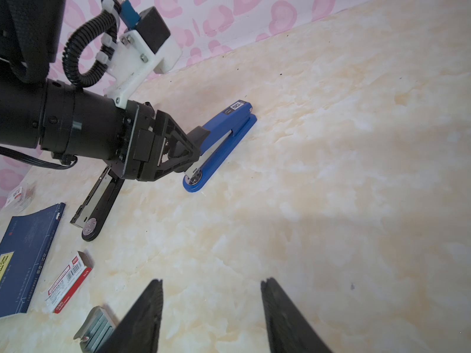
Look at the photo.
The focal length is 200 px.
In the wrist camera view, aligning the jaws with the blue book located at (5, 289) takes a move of 34.8 centimetres left and 22.5 centimetres down.
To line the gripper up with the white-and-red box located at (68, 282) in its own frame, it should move 20.5 centimetres left and 17.0 centimetres down.
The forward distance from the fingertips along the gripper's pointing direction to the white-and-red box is 13.2 centimetres.
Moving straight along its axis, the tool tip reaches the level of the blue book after 16.1 centimetres.
